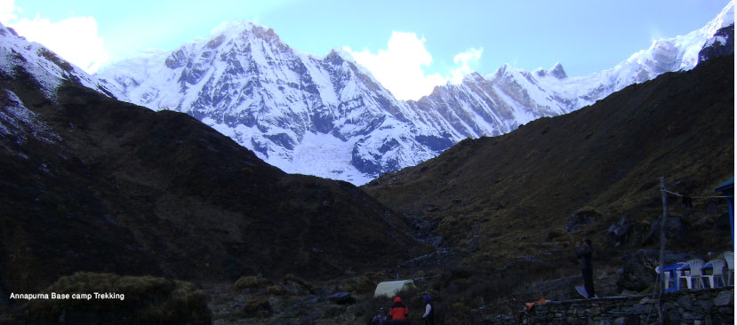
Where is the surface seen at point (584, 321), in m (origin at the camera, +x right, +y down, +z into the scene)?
(4.89, 3.61, 11.66)

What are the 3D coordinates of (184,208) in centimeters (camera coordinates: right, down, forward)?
(-1420, 353, 3975)

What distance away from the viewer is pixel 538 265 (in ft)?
77.9

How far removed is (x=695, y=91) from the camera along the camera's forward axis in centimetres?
5306

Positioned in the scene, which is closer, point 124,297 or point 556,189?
point 124,297

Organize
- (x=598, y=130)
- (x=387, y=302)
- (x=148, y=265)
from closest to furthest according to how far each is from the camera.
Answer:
(x=387, y=302), (x=148, y=265), (x=598, y=130)

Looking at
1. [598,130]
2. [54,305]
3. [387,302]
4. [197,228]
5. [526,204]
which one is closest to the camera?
[54,305]

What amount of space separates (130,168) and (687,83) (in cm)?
5737

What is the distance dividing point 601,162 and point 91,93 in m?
55.9

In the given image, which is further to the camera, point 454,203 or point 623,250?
point 454,203

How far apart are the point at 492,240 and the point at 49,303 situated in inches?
1316

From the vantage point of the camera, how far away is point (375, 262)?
38719mm

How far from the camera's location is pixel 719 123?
137 ft

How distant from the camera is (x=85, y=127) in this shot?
49125 mm

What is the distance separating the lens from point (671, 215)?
86.7 feet

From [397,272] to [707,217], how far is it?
18352 millimetres

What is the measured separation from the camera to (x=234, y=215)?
41.0 metres

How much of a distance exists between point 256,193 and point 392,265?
14.9m

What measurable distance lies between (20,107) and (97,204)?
18.4m

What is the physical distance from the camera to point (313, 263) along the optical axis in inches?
1453

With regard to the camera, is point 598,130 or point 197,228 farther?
point 598,130

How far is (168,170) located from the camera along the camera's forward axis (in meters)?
45.1

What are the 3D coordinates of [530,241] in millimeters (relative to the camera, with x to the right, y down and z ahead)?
(11513, 5599, 36656)
